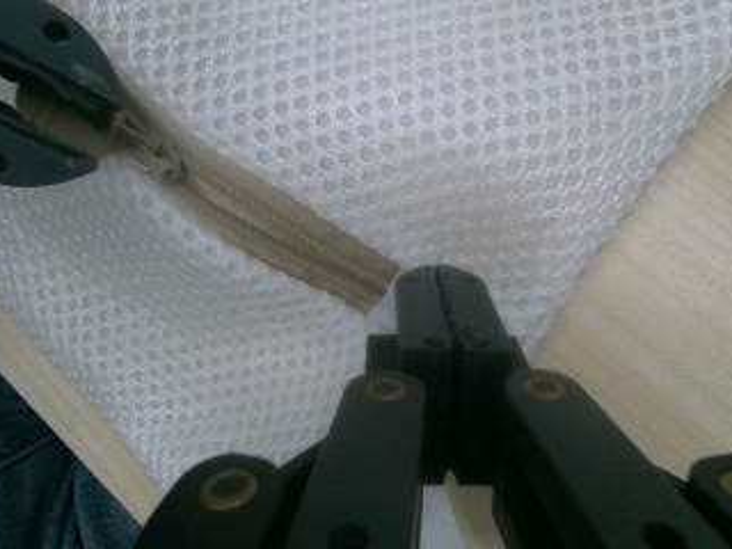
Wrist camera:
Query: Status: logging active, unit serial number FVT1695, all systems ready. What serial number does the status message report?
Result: The reported serial number is FVT1695.
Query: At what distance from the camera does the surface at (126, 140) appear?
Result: Depth: 0.116 m.
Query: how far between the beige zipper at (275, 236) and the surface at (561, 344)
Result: approx 0.067 m
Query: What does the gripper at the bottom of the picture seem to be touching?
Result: It seems to be touching the white mesh fabric at the end of the zipper.
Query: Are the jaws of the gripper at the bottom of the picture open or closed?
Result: They look closed.
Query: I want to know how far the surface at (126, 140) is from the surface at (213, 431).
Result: Roughly 0.069 m.
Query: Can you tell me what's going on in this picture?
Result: Two dark grippers are working on a white mesh item with a beige zipper, which lies on a light wood-look surface.
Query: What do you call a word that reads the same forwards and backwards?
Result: A palindrome
